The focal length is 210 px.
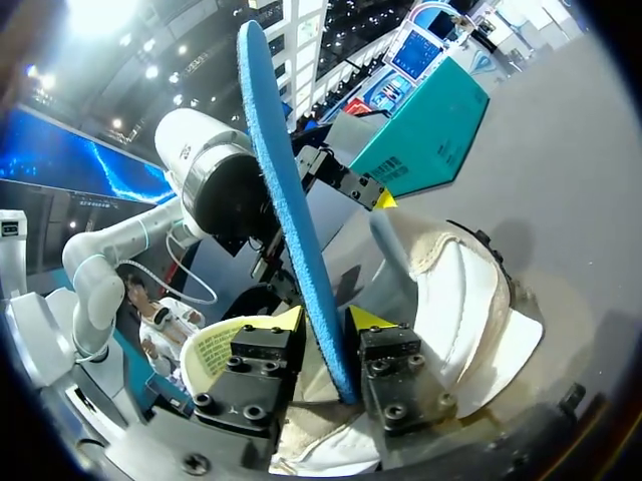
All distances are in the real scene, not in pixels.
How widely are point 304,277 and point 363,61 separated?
8.561 m

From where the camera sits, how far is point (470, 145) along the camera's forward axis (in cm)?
30.5

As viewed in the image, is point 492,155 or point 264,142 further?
point 492,155

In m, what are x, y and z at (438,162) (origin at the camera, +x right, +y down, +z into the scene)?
(0.183, -0.111, 0.298)

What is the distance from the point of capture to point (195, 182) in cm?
12.2

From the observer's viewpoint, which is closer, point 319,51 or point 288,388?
point 288,388

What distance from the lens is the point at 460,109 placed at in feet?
0.987

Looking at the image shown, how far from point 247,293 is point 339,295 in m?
2.343

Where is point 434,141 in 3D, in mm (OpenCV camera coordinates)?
(178, -146, 293)

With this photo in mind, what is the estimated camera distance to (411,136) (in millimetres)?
291

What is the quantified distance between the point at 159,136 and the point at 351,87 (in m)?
8.016

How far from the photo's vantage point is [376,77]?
5742 mm

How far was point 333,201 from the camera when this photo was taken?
2562 millimetres

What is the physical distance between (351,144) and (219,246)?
2295 millimetres

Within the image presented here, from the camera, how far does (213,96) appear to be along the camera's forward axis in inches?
172.12

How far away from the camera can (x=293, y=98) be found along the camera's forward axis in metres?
6.116
